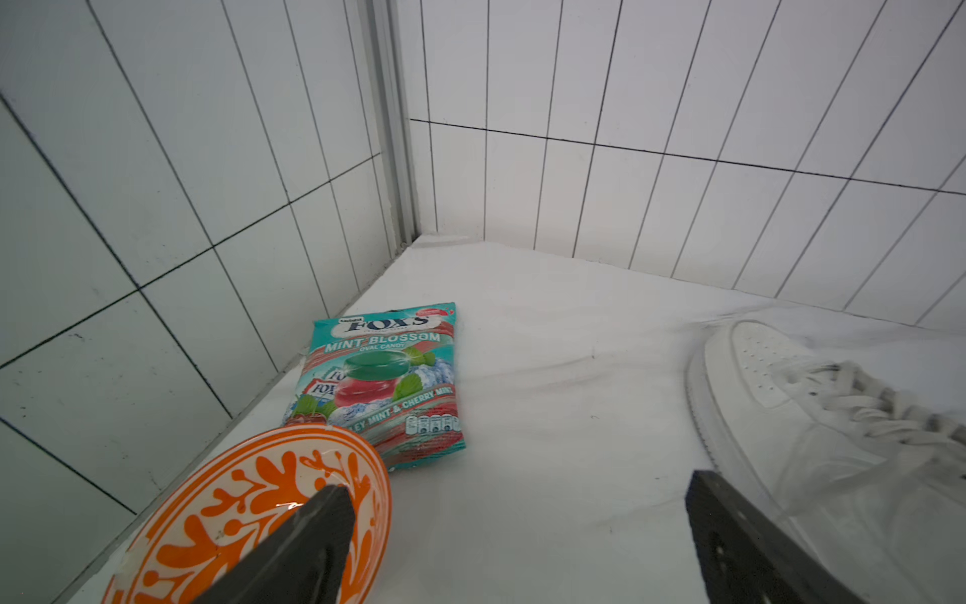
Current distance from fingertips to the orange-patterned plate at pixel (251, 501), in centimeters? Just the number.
17.0
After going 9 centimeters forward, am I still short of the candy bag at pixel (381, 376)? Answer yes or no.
Yes.
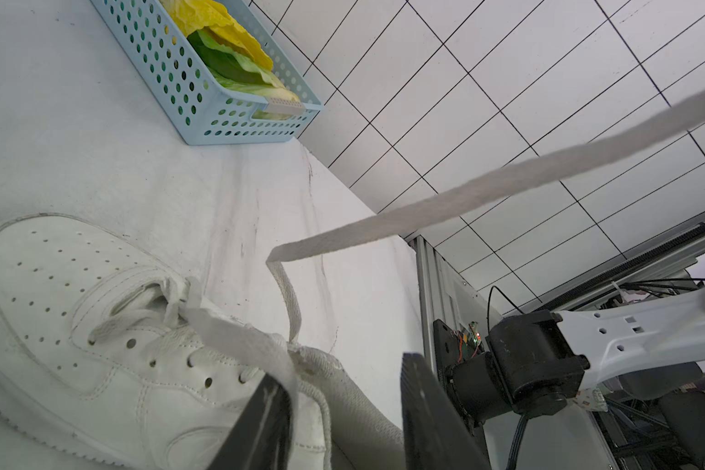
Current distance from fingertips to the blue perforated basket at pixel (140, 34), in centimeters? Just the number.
37.8
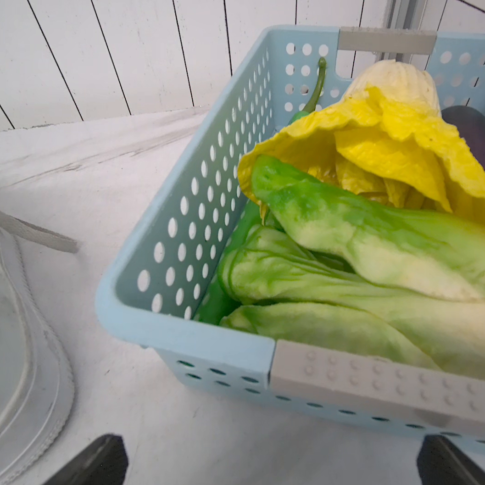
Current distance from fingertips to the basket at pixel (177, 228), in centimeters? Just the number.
9.9
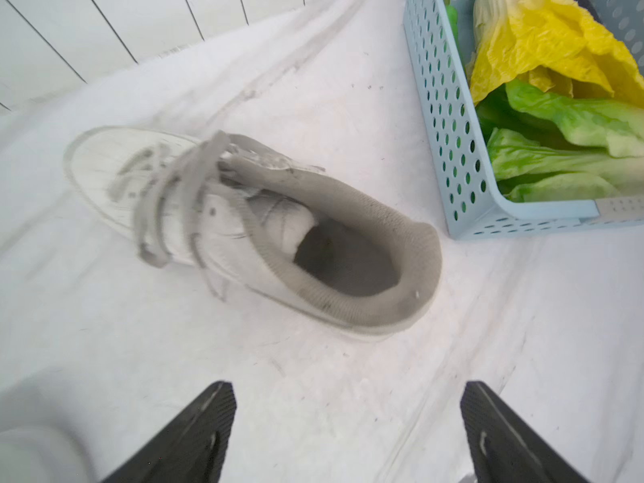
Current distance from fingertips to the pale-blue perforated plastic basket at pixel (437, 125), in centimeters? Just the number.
22.8
